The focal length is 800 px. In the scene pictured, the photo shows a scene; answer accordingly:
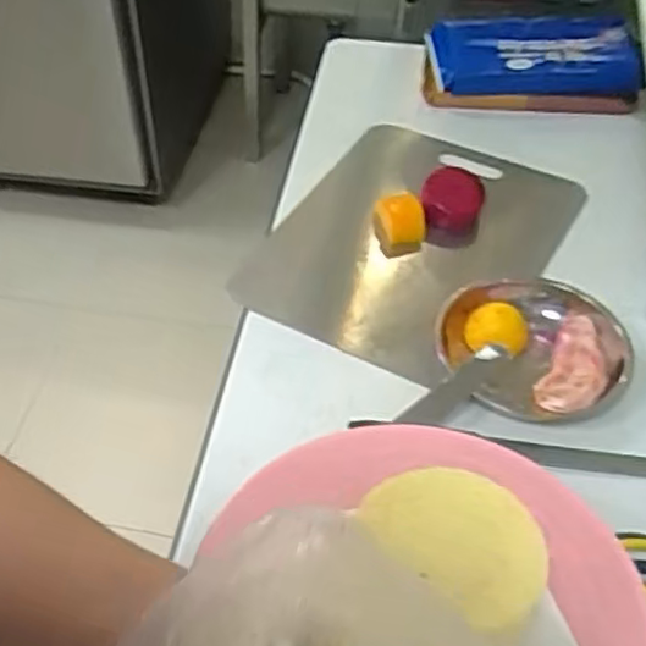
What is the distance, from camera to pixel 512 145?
46.69 inches

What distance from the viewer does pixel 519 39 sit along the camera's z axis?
121.3 centimetres

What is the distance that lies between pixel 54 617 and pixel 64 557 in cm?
2.4

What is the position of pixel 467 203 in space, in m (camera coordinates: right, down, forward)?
(0.159, -0.130, 0.954)

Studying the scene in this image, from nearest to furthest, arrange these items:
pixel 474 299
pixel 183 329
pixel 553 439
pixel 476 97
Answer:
1. pixel 553 439
2. pixel 474 299
3. pixel 476 97
4. pixel 183 329

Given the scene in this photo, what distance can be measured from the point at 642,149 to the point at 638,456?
514mm

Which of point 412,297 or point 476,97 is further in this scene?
point 476,97

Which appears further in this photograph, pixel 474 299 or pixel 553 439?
pixel 474 299

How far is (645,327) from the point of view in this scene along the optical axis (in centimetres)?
91.4

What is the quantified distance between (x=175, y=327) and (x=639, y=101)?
123.0 cm

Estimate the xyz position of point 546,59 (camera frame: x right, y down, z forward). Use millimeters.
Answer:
(304, -358, 1207)

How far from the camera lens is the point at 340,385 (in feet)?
2.674

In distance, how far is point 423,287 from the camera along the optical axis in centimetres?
101.0

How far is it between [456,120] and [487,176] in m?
0.146

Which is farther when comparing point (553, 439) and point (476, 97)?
point (476, 97)

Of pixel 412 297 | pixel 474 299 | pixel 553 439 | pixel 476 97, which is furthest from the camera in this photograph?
pixel 476 97

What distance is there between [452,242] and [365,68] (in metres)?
0.329

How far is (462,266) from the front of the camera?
105.6 cm

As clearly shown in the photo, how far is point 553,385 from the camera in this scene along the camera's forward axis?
2.678ft

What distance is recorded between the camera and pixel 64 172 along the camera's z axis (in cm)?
232.6

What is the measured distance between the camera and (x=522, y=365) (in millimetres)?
848

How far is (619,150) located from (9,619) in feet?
3.430

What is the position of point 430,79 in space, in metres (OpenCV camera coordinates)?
(0.146, -0.335, 1.204)
